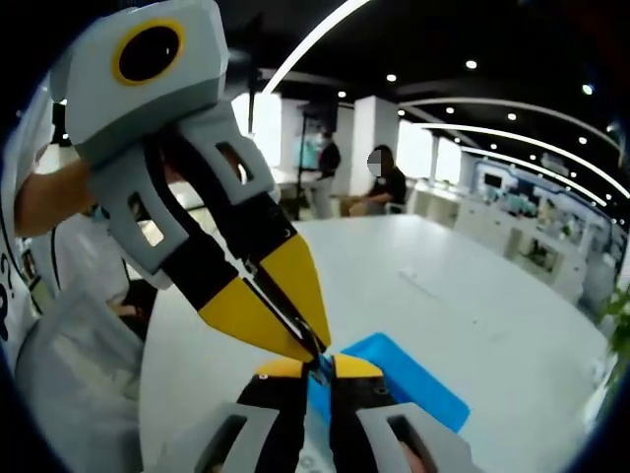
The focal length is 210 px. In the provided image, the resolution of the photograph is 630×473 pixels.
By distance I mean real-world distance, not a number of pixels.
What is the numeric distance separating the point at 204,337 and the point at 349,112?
4.355m

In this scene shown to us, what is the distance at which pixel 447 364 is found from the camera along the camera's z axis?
0.247m

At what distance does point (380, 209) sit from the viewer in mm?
1874

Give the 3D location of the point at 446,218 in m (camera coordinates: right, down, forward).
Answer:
(1.815, -0.482, 2.518)

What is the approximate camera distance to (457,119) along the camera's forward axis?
321.0 centimetres

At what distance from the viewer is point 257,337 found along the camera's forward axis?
0.068m

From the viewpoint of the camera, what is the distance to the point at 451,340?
292 millimetres

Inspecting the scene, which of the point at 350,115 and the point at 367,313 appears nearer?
the point at 367,313

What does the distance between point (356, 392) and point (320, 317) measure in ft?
0.110

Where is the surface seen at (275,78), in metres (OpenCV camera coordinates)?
(-0.639, -2.612, 2.272)

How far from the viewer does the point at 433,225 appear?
93.7 cm

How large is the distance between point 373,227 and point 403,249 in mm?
211

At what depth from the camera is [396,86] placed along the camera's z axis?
2.493m

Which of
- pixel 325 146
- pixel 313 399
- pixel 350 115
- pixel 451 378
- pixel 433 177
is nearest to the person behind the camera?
pixel 313 399

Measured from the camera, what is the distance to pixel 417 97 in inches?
104.68

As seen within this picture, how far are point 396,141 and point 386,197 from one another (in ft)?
7.967

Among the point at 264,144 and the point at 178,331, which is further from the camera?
the point at 264,144

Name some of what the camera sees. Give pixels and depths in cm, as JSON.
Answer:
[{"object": "tweezers", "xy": [287, 317], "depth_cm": 8.3}]
